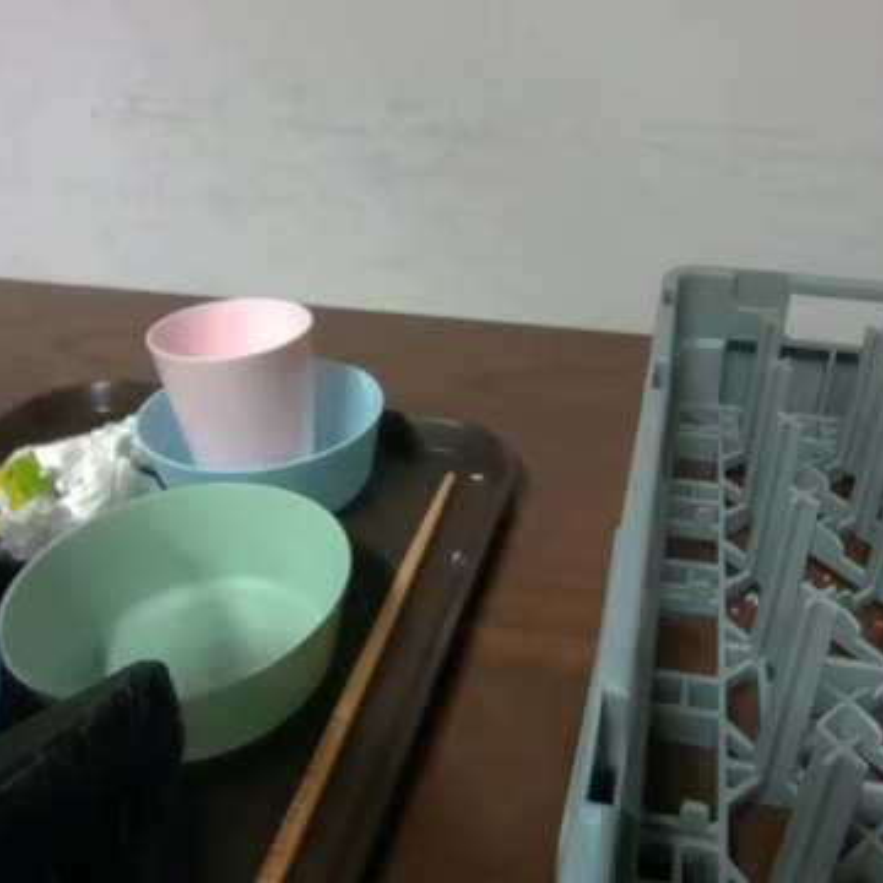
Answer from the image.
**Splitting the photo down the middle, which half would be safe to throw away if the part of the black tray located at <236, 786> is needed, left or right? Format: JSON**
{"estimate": "right"}

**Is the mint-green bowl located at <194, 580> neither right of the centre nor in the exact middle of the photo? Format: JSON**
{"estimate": "yes"}

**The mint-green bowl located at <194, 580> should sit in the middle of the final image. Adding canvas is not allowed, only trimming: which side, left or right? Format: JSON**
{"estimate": "right"}

